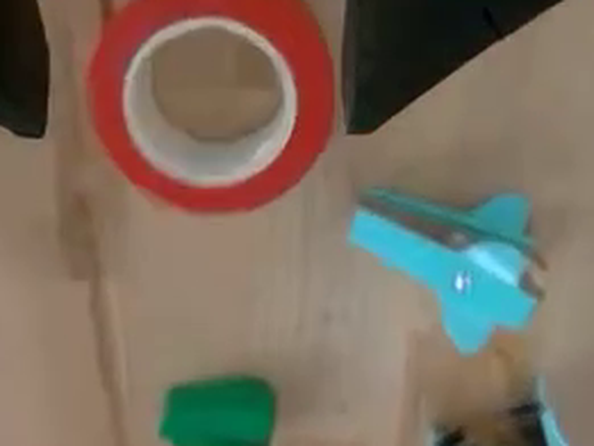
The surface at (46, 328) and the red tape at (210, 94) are 101 millimeters apart.
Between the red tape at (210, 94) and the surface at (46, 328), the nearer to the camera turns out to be the red tape at (210, 94).
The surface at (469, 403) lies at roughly 257 millimeters from the camera.
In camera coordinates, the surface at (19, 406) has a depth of 261 millimeters.
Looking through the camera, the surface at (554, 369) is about 250 millimeters away.
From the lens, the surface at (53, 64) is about 203 millimeters away.
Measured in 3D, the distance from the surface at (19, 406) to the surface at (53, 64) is 129 millimeters.
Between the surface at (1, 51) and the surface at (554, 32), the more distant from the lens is the surface at (554, 32).
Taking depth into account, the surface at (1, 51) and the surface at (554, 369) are 213 millimeters apart.
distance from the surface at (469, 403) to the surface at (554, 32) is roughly 127 millimeters
